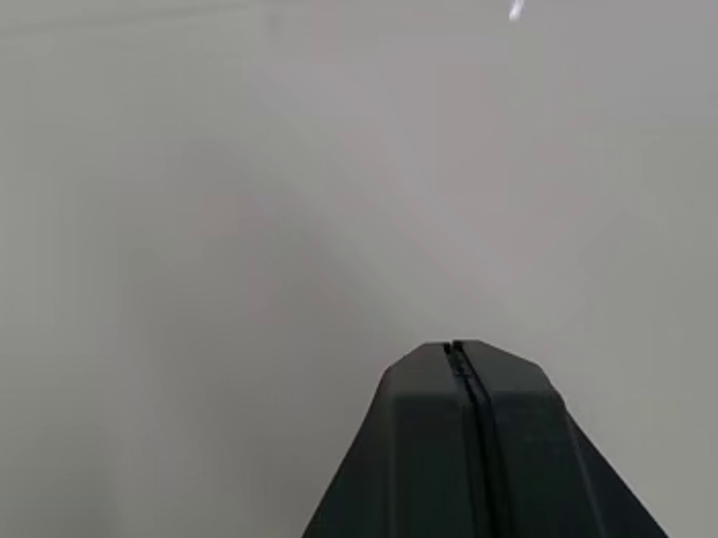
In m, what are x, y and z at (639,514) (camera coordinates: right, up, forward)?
(0.023, -0.020, 0.065)

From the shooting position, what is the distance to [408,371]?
0.271 ft

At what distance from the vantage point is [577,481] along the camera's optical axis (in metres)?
0.07

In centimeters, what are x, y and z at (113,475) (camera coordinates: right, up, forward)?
(-3.9, -3.3, 12.9)

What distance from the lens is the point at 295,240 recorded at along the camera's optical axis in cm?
17.2

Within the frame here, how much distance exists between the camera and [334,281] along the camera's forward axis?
0.541ft

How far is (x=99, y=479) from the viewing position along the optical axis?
0.13 m

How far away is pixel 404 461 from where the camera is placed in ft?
0.22

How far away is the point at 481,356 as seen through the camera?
0.279 feet

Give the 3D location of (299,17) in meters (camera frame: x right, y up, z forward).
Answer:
(-0.016, 0.070, 0.227)

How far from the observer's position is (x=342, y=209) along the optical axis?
0.587 feet

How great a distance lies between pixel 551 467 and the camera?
0.07 metres
